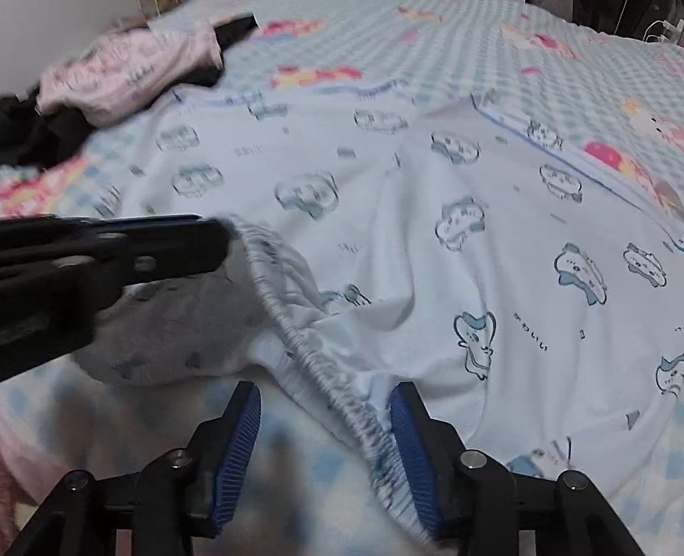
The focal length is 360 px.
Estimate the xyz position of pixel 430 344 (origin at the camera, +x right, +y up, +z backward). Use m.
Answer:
(0.039, -0.029, -0.154)

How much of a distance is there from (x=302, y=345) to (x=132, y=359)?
7.4cm

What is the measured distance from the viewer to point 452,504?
66mm

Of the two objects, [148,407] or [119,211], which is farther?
[119,211]

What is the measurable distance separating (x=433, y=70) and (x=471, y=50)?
5.54 inches

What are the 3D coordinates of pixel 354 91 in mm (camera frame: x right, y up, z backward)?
(14, 182, -317)

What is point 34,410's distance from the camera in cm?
13.3

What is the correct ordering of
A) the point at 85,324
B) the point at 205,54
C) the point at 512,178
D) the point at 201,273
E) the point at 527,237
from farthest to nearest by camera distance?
the point at 205,54
the point at 512,178
the point at 527,237
the point at 201,273
the point at 85,324

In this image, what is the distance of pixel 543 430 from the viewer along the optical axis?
12.4cm

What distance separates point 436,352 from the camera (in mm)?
151

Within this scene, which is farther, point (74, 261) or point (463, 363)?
point (463, 363)

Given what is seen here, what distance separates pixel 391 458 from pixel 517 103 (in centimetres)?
36.4

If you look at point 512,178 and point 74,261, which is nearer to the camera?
point 74,261

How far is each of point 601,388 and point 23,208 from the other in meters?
0.444

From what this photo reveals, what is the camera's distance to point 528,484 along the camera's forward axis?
71 millimetres

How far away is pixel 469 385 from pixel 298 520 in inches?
3.52

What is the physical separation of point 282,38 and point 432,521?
653 millimetres

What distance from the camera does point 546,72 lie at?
15.98 inches

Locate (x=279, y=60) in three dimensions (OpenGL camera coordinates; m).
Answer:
(-0.080, 0.297, -0.418)

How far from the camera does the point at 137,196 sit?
0.233 m

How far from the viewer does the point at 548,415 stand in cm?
12.8

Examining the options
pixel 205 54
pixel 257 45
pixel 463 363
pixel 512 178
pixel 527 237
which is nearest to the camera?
pixel 463 363

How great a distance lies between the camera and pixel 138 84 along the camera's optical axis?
34.4 centimetres
